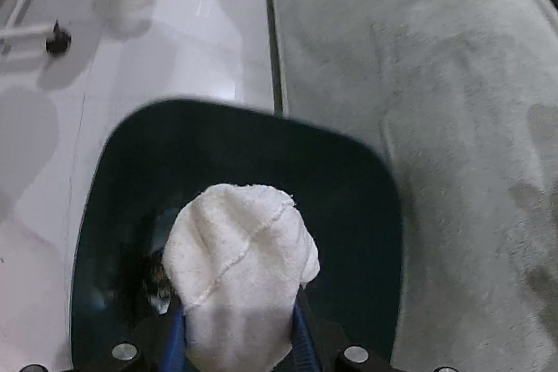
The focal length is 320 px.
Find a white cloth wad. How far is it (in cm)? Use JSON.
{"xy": [241, 273], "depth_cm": 11.2}
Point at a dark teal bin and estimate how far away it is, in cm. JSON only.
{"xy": [148, 158], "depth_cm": 23.9}
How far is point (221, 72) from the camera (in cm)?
54.4
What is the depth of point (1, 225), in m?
0.41
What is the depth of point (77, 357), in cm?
16.1
